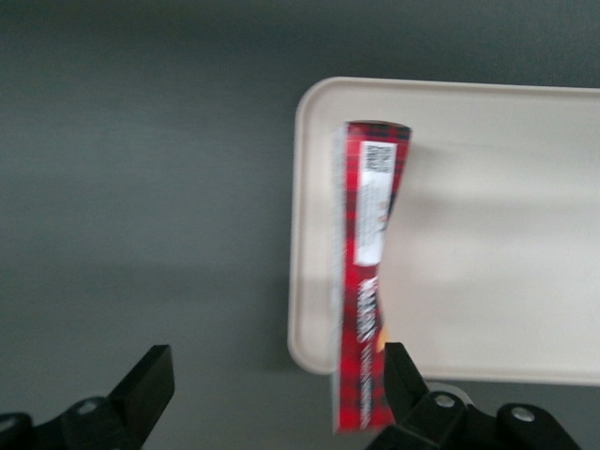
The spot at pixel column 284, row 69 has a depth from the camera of 30.3 centimeters.
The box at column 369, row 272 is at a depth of 22.2 centimeters.
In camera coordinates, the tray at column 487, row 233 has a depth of 32.7 centimeters.
